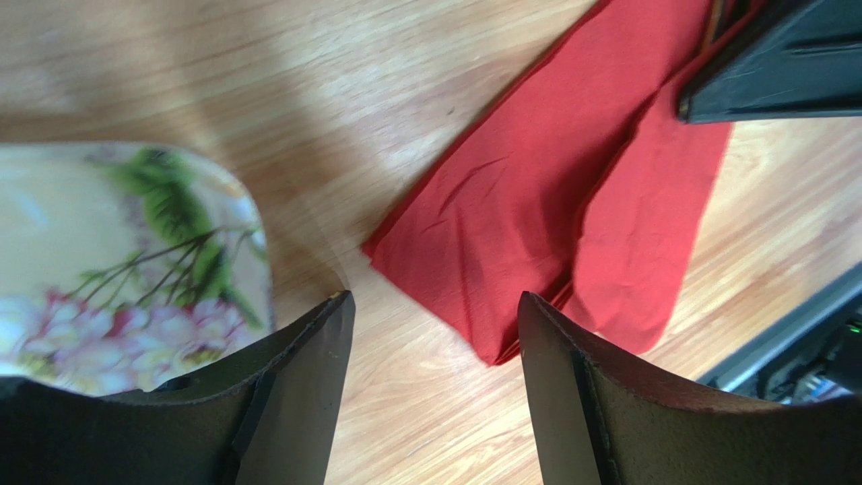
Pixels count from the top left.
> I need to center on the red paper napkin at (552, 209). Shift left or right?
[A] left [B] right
[B]
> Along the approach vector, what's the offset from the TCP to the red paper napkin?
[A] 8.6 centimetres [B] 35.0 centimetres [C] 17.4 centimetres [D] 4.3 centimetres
[D]
